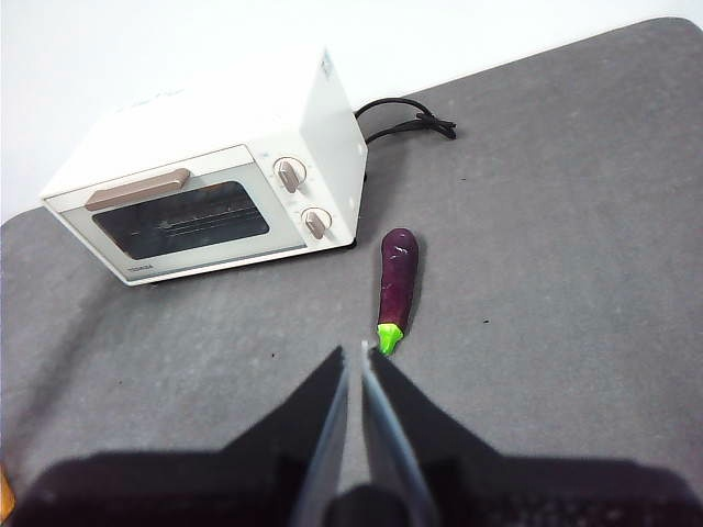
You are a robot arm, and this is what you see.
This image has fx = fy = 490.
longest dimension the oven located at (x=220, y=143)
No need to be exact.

42 cm

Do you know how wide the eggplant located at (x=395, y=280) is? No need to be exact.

4 cm

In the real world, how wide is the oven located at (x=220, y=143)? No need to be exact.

25 cm

